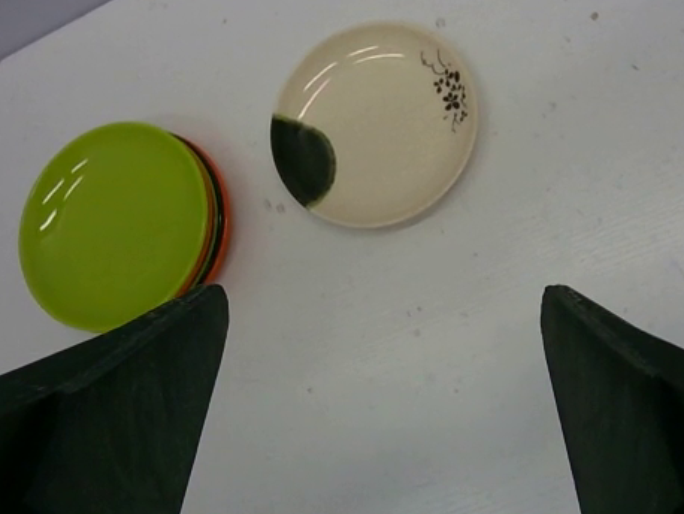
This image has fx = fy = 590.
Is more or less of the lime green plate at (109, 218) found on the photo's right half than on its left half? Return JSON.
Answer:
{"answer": "less"}
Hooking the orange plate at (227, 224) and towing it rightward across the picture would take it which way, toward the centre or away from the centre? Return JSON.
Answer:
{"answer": "toward the centre"}
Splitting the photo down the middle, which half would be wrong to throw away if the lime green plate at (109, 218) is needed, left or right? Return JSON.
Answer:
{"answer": "left"}
